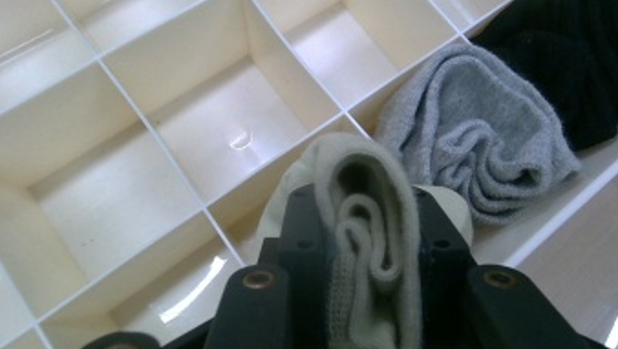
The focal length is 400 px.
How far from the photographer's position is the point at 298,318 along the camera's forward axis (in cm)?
7.7

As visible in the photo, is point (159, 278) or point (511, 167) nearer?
point (511, 167)

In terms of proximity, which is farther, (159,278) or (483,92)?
(159,278)

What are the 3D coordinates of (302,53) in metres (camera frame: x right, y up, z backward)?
(-0.003, 0.059, -0.196)

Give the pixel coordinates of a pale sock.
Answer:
[372,254]

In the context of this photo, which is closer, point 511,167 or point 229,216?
point 511,167

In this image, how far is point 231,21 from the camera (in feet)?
0.535

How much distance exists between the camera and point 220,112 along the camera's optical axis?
0.184 meters

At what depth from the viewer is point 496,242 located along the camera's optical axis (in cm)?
11.6

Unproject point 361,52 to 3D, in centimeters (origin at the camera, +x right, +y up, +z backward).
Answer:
(2.6, 6.1, -19.9)

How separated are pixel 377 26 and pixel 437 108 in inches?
3.13

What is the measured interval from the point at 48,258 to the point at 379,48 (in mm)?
169

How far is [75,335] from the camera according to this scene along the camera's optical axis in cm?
12.5

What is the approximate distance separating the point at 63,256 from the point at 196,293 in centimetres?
5.3

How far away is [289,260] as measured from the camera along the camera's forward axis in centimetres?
7.7

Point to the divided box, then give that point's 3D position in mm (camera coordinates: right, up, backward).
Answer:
(117, 137), at (-84, 16, -177)

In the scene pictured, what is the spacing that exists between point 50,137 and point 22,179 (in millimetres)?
26

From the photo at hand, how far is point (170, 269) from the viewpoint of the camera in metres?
0.164

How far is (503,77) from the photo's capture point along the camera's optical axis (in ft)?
0.416
